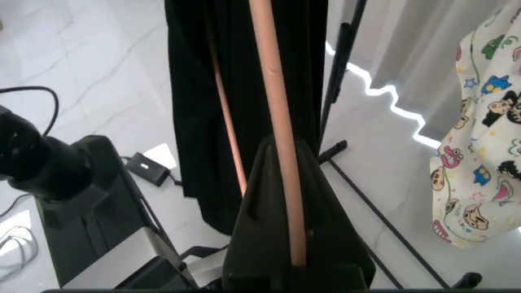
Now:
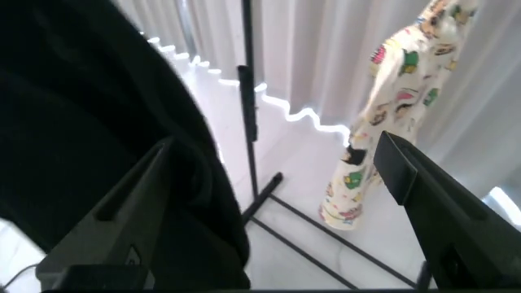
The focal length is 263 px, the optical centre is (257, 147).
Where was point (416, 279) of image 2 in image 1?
[451, 285]
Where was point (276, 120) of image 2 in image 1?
[355, 89]
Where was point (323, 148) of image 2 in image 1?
[396, 130]
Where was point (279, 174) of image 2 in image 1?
[344, 142]
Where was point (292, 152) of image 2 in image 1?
[362, 126]
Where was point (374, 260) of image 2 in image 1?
[413, 253]
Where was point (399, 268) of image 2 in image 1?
[437, 268]
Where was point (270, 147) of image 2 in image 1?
[343, 114]
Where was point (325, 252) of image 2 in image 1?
[365, 229]
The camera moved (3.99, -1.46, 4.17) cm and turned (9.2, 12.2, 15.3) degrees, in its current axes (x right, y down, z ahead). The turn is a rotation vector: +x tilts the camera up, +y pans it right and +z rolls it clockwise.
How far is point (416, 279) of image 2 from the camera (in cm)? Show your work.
Match in image 1: (451, 285)
Lens distortion: small
Corrected for the turn = (451, 285) rotated by (-9.2, -12.2, -15.3) degrees = (418, 271)
Disparity in y = 271 − 279 = -8 px, too small to triangulate
Depth by eye ≈ 97.1 cm
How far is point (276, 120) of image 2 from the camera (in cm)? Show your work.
Match in image 1: (355, 89)
Lens distortion: small
Corrected for the turn = (355, 89) rotated by (-9.2, -12.2, -15.3) degrees = (282, 119)
Disparity in x = 282 − 276 = 6 px, too small to triangulate
Depth by eye ≈ 142.9 cm
